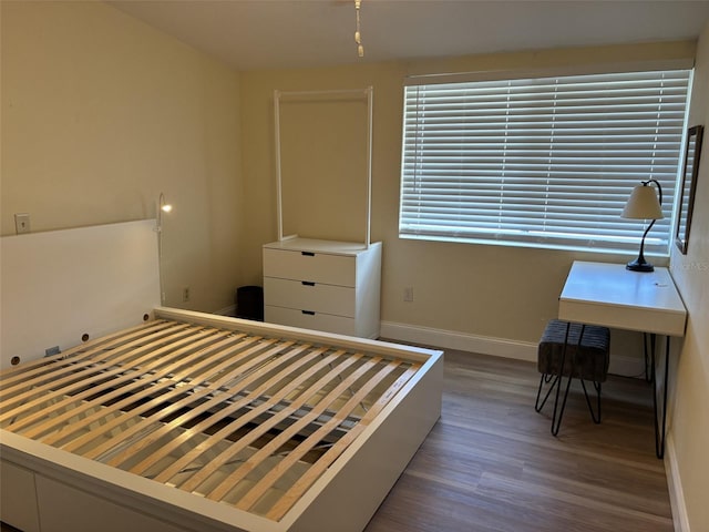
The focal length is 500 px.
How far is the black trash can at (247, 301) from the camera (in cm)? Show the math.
Edges: (249, 285), (249, 320)
Real size ≈ 27.5 cm
Size in the image = 320 - 285 = 35 px
Depth = focal length · real size / size in the image = 500 · 27.5 / 35 = 392.9 cm
